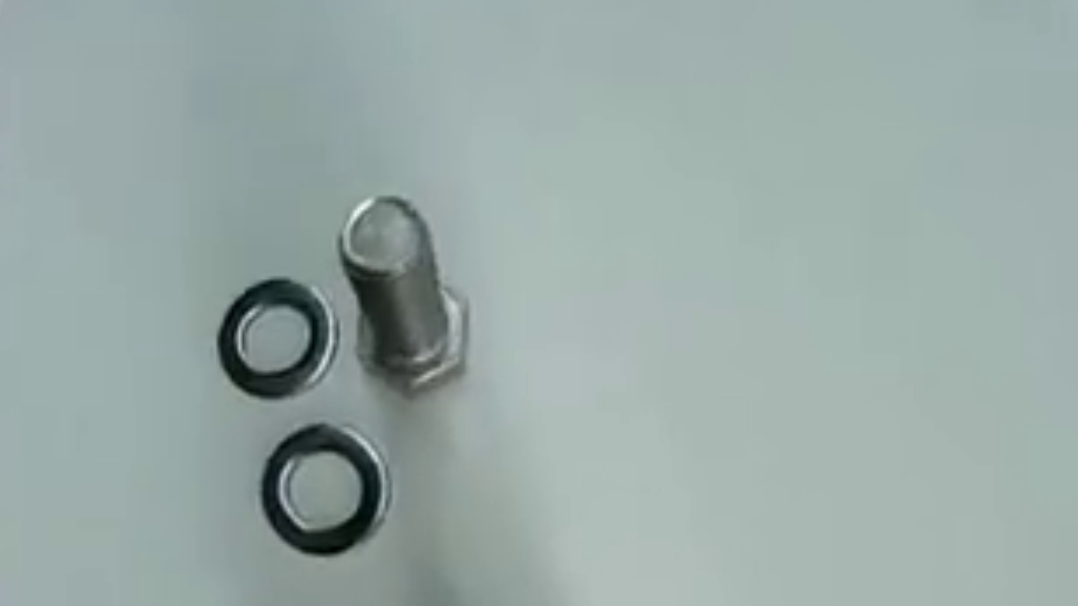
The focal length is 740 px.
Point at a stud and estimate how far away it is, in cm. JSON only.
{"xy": [400, 285], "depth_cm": 15.2}
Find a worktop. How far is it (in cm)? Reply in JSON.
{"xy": [866, 267], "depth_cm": 21.3}
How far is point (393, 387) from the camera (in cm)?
20.8
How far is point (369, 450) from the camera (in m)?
0.204
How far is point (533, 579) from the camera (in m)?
0.194
